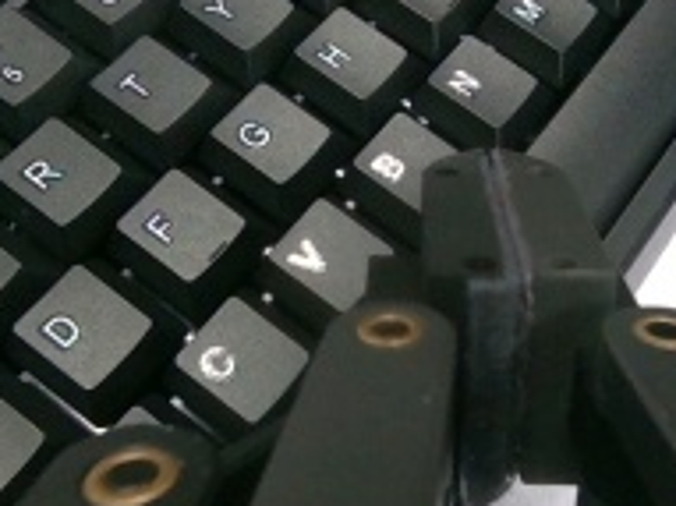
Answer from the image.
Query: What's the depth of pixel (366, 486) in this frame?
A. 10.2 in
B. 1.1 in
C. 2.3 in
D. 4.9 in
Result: C. 2.3 in
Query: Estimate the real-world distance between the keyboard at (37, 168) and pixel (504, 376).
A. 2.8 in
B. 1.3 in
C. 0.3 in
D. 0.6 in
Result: A. 2.8 in
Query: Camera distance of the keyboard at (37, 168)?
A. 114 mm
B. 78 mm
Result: A. 114 mm
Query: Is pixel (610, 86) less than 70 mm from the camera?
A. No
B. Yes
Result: A. No
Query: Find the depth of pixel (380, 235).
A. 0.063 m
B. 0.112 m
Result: B. 0.112 m
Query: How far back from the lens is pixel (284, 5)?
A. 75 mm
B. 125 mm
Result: B. 125 mm
